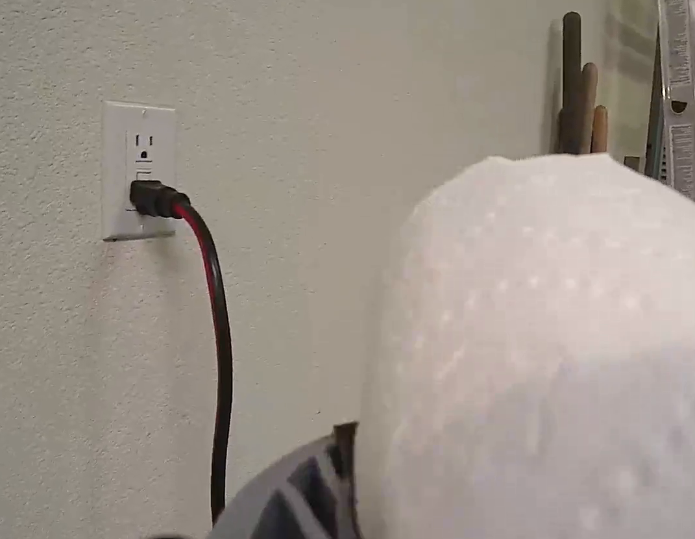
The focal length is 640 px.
From the viewpoint of this photo, point (124, 307) is 56cm away.
Relative to the camera, point (430, 48) sits at a depth of 85cm.
The 3D distance between point (78, 232) and point (124, 307) comes to 8cm.
A straight line from point (110, 397) to point (317, 378) would be 27cm long.
